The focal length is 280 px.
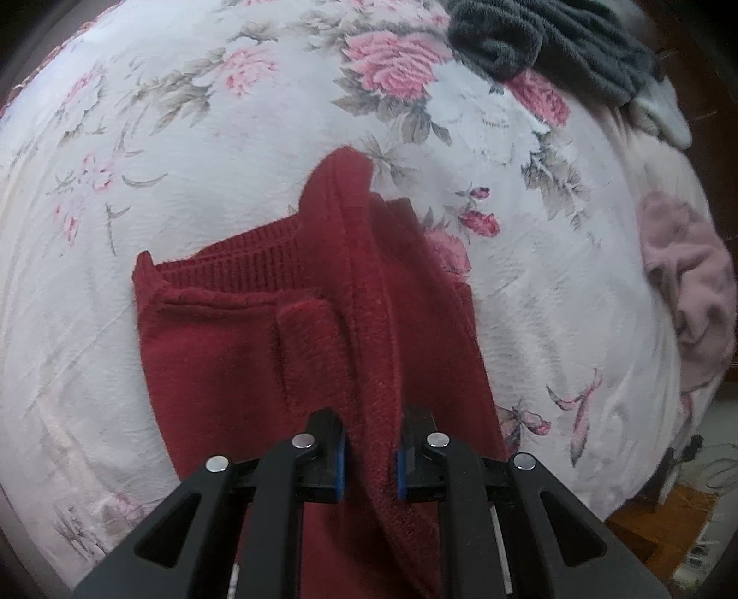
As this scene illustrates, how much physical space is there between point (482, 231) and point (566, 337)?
143mm

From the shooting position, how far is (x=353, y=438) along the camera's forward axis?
88 mm

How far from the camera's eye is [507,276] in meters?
0.231

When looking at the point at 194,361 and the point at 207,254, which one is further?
the point at 207,254

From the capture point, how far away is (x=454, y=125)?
0.229 metres

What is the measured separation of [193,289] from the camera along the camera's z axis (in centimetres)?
16.6

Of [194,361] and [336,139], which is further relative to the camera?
[336,139]

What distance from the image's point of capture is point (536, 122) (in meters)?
0.242

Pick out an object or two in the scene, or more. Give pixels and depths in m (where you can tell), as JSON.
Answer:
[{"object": "dark red knitted garment", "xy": [217, 350], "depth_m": 0.164}, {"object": "floral bedsheet", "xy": [185, 138], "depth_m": 0.205}, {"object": "pale pink garment", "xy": [692, 281]}]

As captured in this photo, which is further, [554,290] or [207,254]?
[554,290]

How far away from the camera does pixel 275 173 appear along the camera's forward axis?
8.48 inches

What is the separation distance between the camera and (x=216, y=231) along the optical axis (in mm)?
209

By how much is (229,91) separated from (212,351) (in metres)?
0.276

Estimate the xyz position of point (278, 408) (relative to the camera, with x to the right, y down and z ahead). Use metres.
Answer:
(-0.055, 0.059, 0.163)

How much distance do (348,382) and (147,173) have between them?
0.298m

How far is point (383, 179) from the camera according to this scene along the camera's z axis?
0.733ft

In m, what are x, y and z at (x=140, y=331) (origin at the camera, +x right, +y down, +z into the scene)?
(-0.173, 0.013, 0.164)

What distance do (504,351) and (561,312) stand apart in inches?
3.28
